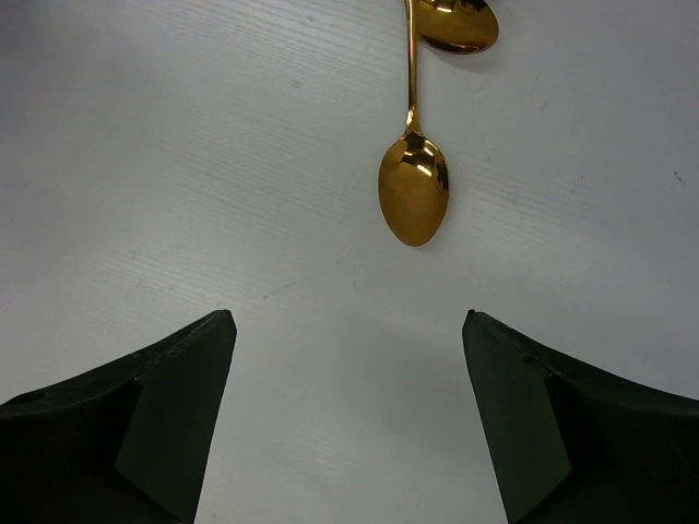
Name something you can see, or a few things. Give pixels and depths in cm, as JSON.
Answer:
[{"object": "polished gold spoon", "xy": [414, 197], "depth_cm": 24.9}]

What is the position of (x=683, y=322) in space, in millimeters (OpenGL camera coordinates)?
(209, -39, -263)

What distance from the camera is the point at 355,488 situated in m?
0.322

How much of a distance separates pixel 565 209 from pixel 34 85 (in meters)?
0.359

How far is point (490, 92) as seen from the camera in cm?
25.2

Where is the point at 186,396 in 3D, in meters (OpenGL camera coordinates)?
(-0.040, -0.034, -0.107)

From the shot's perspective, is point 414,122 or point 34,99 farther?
point 34,99

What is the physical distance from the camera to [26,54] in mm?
287

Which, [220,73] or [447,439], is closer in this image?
[220,73]

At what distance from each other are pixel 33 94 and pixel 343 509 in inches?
14.71

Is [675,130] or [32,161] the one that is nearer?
[675,130]

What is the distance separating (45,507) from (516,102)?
27.0cm

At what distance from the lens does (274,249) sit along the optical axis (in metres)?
0.291

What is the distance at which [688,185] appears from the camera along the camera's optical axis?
247mm

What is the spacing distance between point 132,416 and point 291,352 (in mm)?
227

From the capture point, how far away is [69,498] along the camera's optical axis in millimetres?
66

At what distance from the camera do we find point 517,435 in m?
0.100

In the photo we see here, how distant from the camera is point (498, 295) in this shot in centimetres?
27.6
